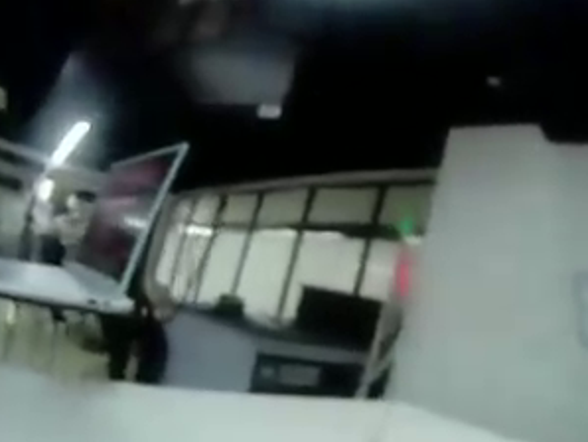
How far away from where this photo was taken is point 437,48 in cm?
249.8

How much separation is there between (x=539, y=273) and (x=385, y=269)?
1566 millimetres

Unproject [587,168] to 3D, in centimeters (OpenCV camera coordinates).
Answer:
(195.6, -46.7, 234.2)

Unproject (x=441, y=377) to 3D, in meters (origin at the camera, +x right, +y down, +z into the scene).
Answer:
(0.984, 1.036, 2.525)

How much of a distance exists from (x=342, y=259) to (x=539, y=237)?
205.1cm

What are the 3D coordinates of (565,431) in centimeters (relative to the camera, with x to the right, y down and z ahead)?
(161.7, 119.6, 186.4)

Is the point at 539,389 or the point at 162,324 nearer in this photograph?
the point at 539,389

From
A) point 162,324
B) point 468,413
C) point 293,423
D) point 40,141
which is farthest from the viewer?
point 40,141

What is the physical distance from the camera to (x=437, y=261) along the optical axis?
2822 mm

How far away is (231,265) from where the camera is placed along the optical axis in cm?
527.5

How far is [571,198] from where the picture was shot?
2366 mm

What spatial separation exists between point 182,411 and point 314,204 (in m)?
4.13

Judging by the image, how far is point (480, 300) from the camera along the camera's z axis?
2555 millimetres

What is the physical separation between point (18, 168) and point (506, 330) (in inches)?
202.34

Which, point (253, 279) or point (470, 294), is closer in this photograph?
point (470, 294)

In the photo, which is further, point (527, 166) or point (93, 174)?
point (93, 174)

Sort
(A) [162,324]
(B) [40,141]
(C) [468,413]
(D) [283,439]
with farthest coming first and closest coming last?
(B) [40,141], (A) [162,324], (C) [468,413], (D) [283,439]

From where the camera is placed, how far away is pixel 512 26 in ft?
6.62

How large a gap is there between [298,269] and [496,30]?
3.11m

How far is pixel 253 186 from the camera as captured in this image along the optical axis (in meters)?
5.59

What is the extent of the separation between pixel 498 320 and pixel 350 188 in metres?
2.28

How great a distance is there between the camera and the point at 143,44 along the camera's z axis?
707 millimetres

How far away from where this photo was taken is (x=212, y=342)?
238.9 centimetres
